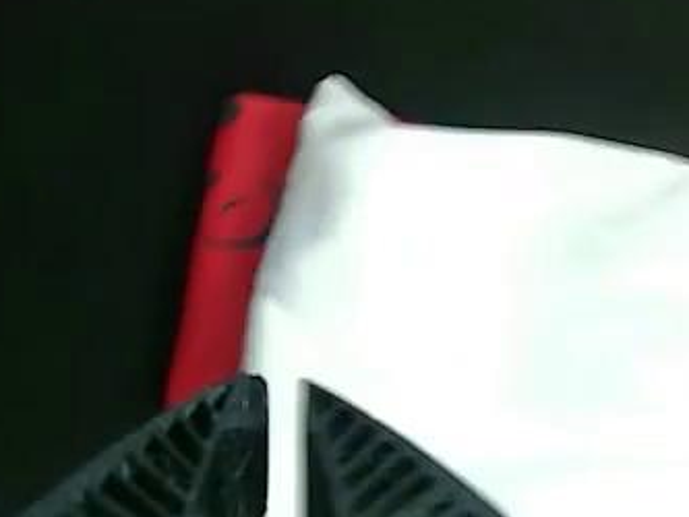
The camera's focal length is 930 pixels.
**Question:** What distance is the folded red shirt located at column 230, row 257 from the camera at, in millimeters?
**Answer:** 276

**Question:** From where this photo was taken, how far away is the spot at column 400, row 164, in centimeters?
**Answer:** 26

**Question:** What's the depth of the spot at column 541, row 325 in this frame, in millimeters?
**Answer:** 266

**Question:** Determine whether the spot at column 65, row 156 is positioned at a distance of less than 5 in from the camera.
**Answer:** no

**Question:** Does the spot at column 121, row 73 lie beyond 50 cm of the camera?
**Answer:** no

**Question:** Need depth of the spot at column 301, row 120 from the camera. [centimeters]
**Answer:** 29

